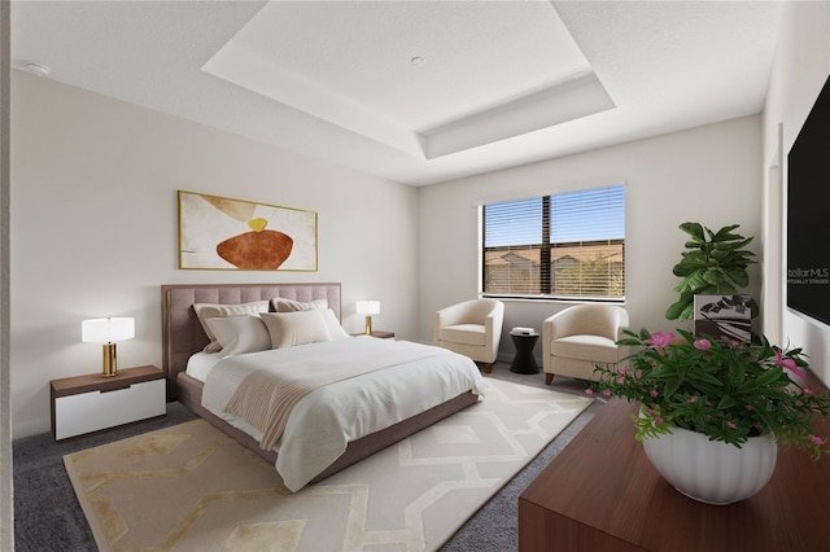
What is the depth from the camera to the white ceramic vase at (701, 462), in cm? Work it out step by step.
Edge pixels: (643, 448), (777, 459)
Actual size across the line of sight ≈ 28.7 cm
Apparent size = sqrt((777 - 643)^2 + (459 - 448)^2) = 134 px
Focal length ≈ 380 px
Distance = focal length * actual size / apparent size = 380 * 28.7 / 134 = 81.4 cm
